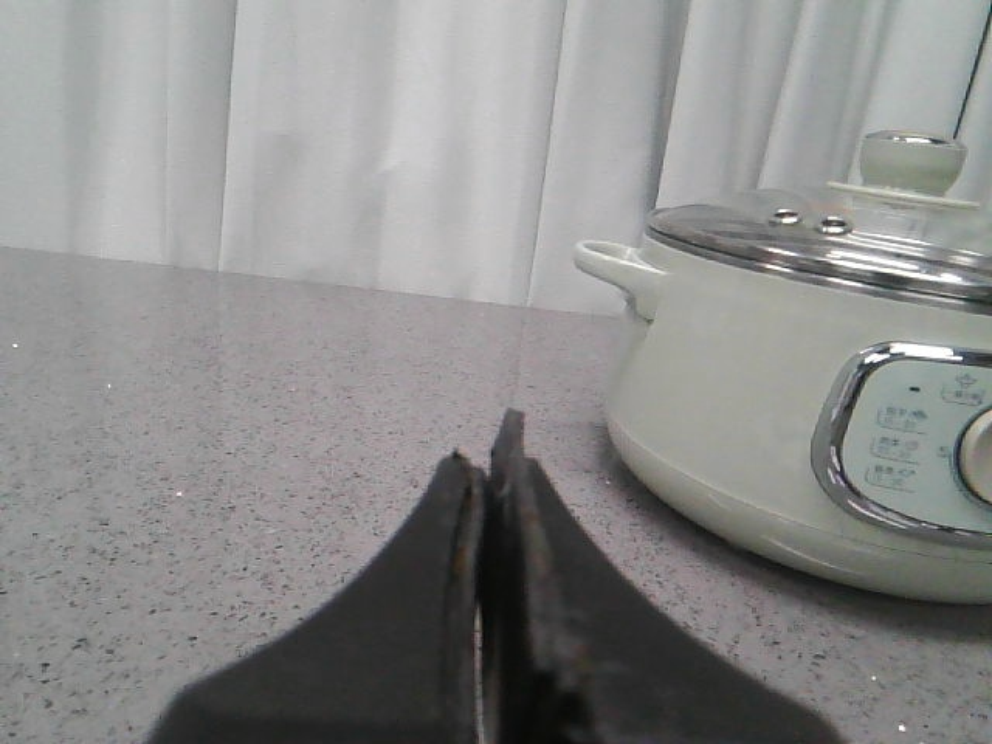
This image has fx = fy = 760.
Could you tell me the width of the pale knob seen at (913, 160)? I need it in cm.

Somewhere near 2.7 centimetres.

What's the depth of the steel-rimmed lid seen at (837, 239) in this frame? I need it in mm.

308 millimetres from the camera.

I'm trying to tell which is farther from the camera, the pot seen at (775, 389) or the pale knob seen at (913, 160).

The pale knob.

